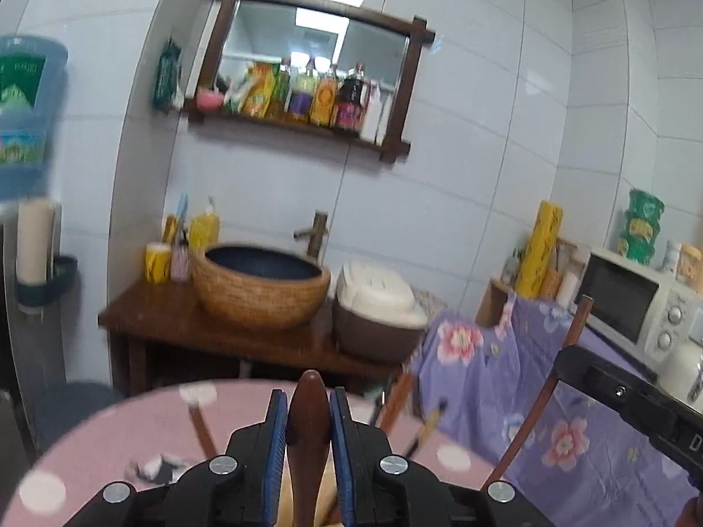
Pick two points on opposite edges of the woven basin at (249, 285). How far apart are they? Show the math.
Real size: about 34.1 cm
Opposite edges: (192, 276), (323, 299)
Apparent size = sqrt((323 - 192)^2 + (299 - 276)^2) = 133 px
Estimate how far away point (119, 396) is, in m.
0.87
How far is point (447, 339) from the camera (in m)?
0.88
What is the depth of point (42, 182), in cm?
67.2
